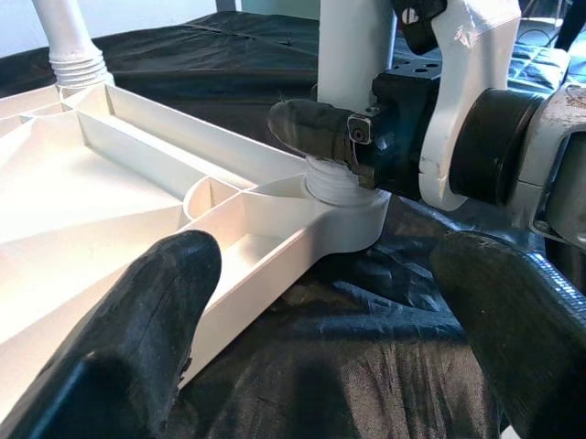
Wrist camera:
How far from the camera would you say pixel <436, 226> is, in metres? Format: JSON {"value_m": 0.228}
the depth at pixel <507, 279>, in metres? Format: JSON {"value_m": 0.073}
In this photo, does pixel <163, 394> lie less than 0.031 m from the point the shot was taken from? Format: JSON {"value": false}
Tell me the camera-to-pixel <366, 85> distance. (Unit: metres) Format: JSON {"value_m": 0.161}
